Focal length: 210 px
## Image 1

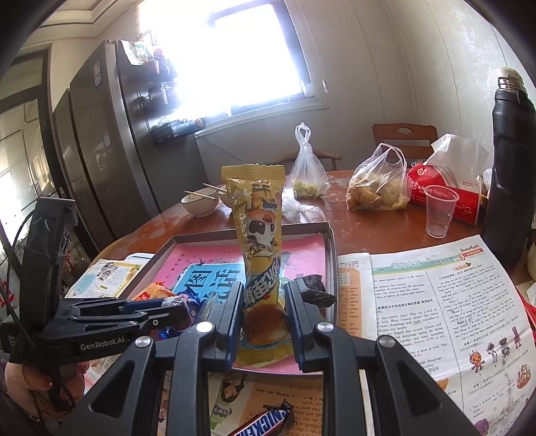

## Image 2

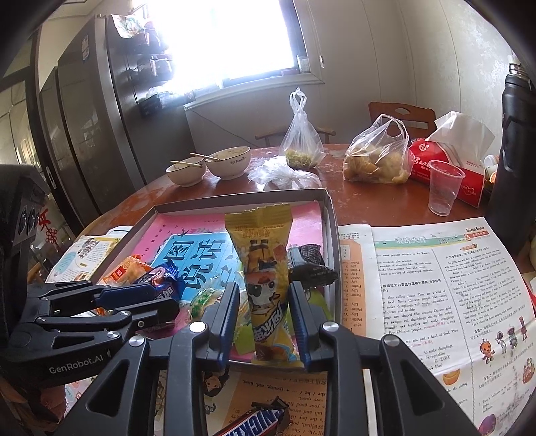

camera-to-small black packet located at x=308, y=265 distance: 161mm
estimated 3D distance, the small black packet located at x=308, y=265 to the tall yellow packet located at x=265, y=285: 71mm
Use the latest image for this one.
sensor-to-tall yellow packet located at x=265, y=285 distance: 99mm
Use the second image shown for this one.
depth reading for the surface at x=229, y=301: 98mm
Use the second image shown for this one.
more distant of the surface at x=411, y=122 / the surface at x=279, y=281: the surface at x=411, y=122
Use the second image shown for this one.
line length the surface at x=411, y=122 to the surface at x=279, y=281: 1255mm
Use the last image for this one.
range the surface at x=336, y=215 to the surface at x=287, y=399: 244mm
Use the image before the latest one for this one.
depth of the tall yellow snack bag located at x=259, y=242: 100mm
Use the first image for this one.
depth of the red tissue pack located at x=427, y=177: 308mm
